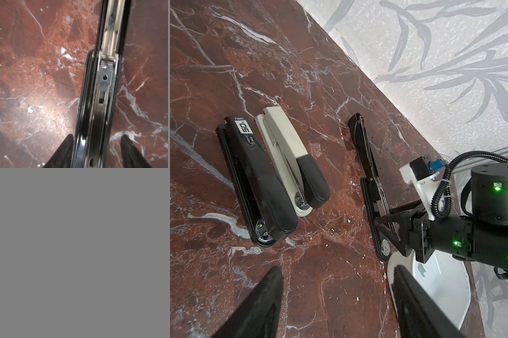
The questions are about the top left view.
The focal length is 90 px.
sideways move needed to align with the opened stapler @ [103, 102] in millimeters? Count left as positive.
-7
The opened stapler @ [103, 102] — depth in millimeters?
77
